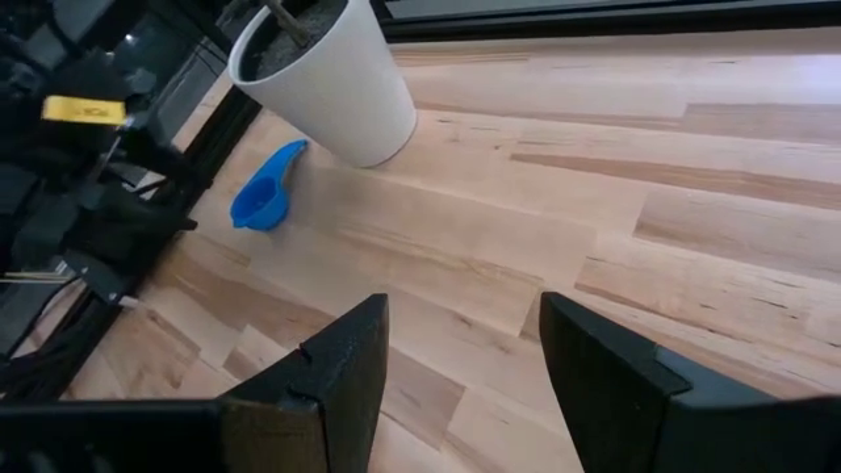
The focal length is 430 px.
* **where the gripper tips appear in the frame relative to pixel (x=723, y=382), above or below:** above
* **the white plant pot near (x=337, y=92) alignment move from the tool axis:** left by 8.4 cm, then up by 4.5 cm
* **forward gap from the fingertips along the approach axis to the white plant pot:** 26.6 cm
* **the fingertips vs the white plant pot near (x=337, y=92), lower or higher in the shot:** lower
